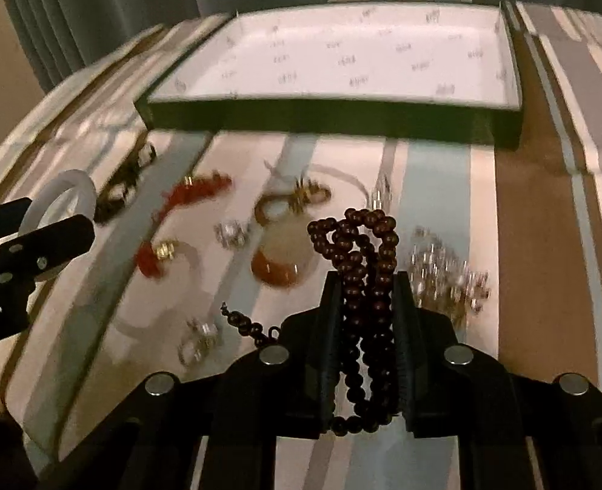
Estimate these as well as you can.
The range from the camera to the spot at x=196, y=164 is 0.286 metres.
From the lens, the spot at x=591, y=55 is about 0.260 metres away.
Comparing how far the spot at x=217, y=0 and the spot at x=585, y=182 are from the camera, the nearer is the spot at x=585, y=182.
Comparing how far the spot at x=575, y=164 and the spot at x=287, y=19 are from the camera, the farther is the spot at x=287, y=19.
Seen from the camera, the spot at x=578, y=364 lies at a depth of 0.133 metres.
